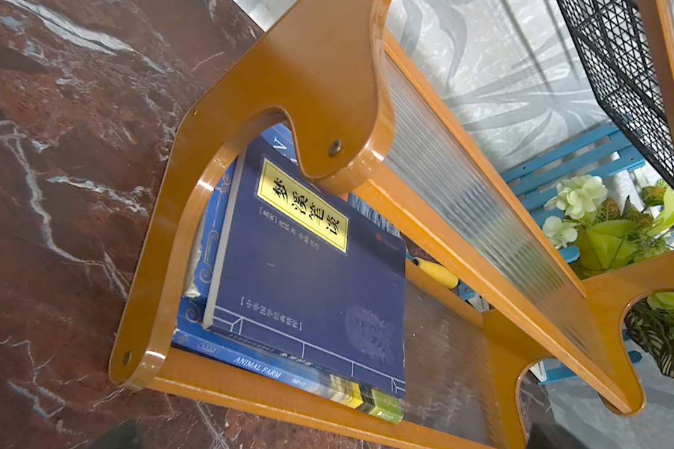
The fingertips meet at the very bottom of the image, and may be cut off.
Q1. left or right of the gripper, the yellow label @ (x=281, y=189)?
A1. Left

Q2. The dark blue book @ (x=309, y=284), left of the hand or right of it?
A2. Left

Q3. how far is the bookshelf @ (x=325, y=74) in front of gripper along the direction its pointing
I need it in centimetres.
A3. 12.1 centimetres

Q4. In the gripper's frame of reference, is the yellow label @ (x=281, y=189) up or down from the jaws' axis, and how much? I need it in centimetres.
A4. Down: 2.5 centimetres

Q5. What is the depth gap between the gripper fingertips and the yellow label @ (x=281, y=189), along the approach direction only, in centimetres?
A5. 20.1 centimetres

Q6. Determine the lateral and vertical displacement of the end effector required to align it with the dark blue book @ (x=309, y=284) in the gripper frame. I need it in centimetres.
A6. Left: 1.6 centimetres, then down: 7.6 centimetres

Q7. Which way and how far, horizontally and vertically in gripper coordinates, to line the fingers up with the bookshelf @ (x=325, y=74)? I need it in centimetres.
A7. Left: 0.3 centimetres, then up: 6.0 centimetres

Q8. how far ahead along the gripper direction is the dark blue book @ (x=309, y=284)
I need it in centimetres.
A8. 16.5 centimetres

